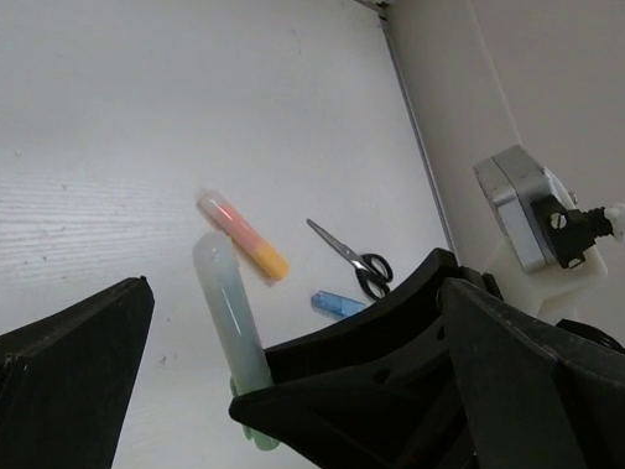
The range from the camera to pixel [124, 382] is 5.1 in.
The depth at pixel [194, 465] is 15.6 in.
From the viewpoint of this photo, pixel [107, 192] is 16.2 in away.
The segment joining pixel [229, 125] and pixel [24, 93] has a length of 8.1 in.
